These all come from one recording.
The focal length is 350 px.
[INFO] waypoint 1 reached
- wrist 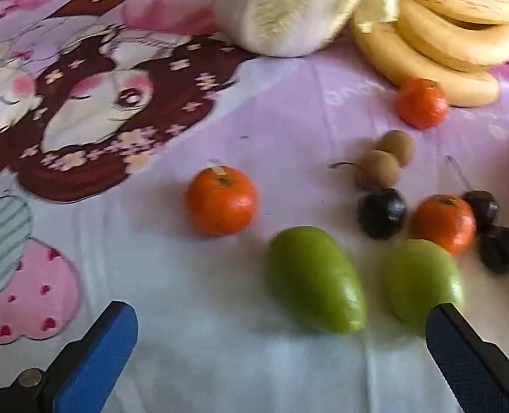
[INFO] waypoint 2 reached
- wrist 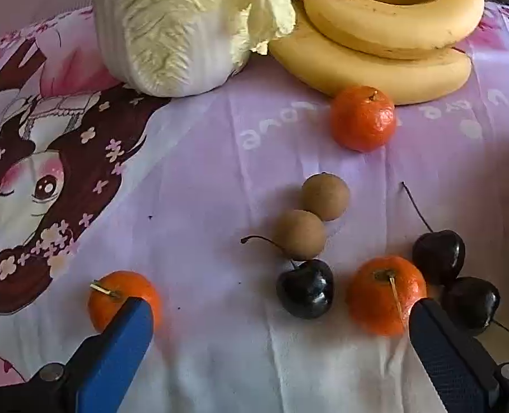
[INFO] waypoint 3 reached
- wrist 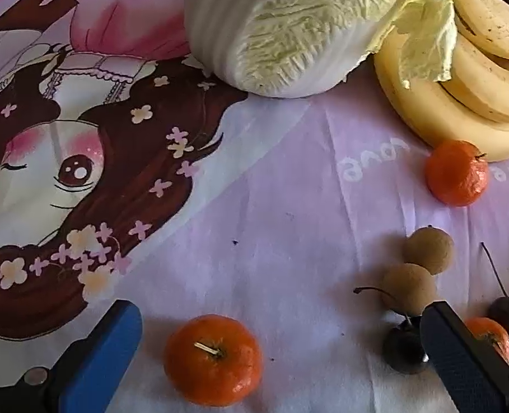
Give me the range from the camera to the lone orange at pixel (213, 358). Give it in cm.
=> 11.2
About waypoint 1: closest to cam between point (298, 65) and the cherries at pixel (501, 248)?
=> cherries at pixel (501, 248)
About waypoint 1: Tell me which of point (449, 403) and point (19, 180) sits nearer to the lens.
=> point (449, 403)
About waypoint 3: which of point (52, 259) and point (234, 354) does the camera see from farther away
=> point (52, 259)
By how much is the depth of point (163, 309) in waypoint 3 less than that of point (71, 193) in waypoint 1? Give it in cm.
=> 4.6
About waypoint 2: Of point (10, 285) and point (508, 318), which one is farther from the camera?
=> point (10, 285)
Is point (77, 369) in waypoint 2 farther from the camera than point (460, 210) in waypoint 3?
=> no
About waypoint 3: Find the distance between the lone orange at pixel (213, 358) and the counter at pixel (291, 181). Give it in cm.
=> 9.8
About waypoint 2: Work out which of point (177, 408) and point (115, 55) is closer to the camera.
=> point (177, 408)
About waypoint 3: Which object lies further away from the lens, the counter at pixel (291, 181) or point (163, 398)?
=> counter at pixel (291, 181)
